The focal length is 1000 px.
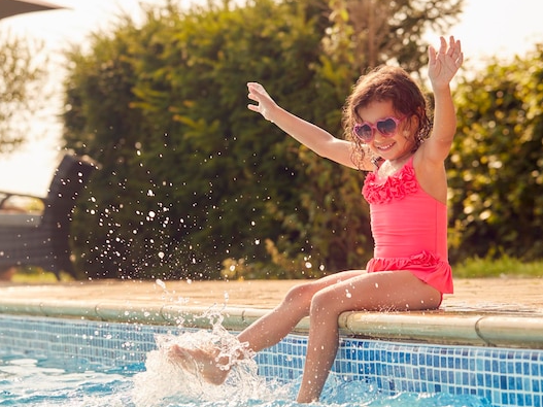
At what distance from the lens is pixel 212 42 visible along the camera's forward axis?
30.7 feet

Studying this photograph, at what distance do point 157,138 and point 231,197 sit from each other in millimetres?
1135

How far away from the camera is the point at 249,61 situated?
8860 mm

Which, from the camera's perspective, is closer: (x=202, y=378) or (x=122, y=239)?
(x=202, y=378)

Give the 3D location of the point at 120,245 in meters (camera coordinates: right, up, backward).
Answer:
(-1.50, -0.42, -9.86)

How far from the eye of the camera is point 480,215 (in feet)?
28.1

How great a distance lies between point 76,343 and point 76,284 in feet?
8.99

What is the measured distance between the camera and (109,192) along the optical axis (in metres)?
9.80

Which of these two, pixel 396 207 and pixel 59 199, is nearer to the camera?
pixel 396 207

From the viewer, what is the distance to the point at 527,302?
4172 millimetres

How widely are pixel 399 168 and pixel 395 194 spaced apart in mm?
98

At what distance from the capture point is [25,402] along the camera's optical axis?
3.98 metres

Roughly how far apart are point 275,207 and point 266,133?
0.71m

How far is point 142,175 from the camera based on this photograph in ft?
31.8

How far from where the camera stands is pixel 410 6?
9038mm

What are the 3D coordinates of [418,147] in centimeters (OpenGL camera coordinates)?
(54, 20, -364)

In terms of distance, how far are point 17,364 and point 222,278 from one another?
10.9 ft

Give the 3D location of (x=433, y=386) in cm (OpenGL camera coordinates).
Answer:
(54, -61, -331)

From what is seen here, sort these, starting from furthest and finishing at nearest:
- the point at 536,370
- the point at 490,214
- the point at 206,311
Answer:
1. the point at 490,214
2. the point at 206,311
3. the point at 536,370

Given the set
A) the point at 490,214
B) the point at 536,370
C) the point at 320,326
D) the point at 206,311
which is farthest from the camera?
the point at 490,214

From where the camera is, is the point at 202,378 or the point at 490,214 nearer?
the point at 202,378

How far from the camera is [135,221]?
9382 mm

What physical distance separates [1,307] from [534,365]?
3.85 metres
